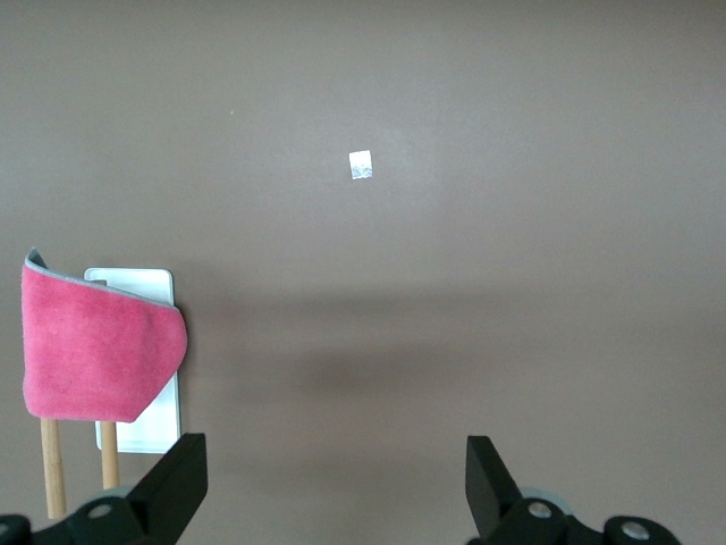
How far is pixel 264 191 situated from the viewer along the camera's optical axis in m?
0.523

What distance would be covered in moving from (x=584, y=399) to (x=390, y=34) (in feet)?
1.630

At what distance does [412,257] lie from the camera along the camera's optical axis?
1.738ft

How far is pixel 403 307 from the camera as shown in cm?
53.8

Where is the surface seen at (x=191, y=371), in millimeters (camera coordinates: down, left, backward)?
(120, 223, -557)

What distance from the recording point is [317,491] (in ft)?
1.889

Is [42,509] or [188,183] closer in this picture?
[188,183]

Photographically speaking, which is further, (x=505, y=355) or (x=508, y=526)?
(x=505, y=355)

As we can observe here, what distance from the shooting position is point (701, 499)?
0.564m

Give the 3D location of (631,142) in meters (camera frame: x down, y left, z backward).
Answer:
(-0.156, -0.307, -0.505)

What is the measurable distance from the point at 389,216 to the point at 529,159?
17.5cm

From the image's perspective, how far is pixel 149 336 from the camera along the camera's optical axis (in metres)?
0.479

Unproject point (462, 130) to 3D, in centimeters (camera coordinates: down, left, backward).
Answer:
(-17.0, -11.1, -50.7)

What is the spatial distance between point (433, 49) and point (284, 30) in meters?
0.172

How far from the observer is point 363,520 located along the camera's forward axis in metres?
0.580

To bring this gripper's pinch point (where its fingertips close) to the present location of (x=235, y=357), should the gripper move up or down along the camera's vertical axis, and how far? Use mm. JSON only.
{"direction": "down", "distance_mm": 38}

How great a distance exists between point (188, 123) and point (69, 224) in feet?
0.638

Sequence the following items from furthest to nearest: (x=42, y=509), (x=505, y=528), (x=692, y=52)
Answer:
(x=42, y=509), (x=692, y=52), (x=505, y=528)

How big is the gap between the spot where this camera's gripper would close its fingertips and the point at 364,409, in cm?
40.8

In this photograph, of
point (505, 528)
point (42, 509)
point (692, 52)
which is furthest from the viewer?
point (42, 509)

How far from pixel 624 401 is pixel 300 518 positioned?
17.56 inches

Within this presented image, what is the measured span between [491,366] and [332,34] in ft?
1.426

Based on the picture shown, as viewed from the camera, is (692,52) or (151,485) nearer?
(151,485)

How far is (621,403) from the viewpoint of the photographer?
0.549 meters

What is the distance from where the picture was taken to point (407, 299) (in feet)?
1.762

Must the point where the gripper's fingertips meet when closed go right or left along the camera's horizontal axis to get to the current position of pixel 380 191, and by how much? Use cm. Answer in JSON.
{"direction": "right", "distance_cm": 2.7}

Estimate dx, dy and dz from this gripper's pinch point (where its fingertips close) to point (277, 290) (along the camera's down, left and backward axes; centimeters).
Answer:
(-4.7, 9.9, -37.5)
